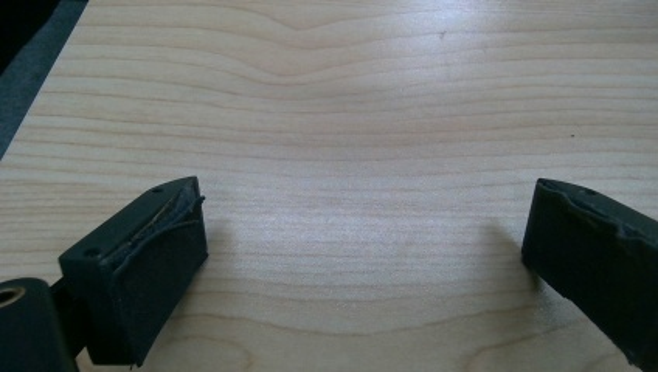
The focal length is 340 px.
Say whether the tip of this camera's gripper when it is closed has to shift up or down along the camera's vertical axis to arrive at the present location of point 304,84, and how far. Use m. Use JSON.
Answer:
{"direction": "up", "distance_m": 0.039}

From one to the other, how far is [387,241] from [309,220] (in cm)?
2.3

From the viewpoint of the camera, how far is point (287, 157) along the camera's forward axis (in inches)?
4.32

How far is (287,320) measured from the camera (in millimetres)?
89

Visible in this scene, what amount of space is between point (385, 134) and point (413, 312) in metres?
0.056

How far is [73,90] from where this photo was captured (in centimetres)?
12.2

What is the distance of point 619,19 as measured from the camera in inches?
5.30

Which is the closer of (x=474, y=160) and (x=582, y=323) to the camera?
(x=582, y=323)

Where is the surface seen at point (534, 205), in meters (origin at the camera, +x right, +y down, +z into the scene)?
(0.049, 0.005, 0.080)

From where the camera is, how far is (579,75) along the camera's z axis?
0.123 m

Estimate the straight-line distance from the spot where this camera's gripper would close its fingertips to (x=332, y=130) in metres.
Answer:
0.022

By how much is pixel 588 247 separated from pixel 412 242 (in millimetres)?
42

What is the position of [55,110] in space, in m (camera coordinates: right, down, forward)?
(-0.097, -0.027, 0.119)

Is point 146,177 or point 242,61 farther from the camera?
point 242,61

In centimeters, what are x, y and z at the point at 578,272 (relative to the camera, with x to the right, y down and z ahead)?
(5.2, 1.8, 7.0)

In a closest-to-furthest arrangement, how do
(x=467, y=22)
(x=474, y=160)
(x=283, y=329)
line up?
(x=283, y=329) → (x=474, y=160) → (x=467, y=22)

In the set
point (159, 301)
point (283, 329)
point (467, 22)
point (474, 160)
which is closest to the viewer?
point (159, 301)

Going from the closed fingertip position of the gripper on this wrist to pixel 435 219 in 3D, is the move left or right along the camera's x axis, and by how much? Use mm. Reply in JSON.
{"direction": "right", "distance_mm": 22}

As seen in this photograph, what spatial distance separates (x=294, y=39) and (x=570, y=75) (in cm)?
10.4

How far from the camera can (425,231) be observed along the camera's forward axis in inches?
3.89

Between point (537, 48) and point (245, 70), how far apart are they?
0.112 metres

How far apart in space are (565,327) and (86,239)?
112 mm

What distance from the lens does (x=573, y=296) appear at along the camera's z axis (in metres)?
0.072

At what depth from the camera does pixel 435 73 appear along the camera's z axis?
4.87 inches

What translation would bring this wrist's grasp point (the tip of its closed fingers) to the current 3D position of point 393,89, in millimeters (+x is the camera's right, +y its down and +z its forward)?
(13, -37, 9)

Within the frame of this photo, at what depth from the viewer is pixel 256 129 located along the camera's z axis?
114 mm
